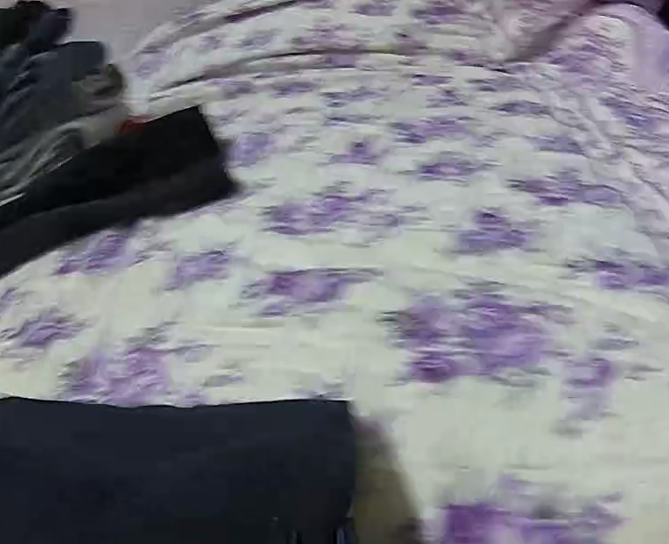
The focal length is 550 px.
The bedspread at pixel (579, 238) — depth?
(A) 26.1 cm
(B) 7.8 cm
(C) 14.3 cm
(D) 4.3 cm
A
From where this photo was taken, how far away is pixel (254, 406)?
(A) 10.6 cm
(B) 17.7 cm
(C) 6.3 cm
B
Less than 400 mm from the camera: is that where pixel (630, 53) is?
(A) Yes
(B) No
B
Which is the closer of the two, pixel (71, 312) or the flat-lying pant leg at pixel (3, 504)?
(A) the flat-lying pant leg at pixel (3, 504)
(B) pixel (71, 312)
A
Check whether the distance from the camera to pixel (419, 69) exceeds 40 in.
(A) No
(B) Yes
A
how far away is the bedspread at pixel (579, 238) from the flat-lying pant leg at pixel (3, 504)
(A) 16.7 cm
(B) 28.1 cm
B
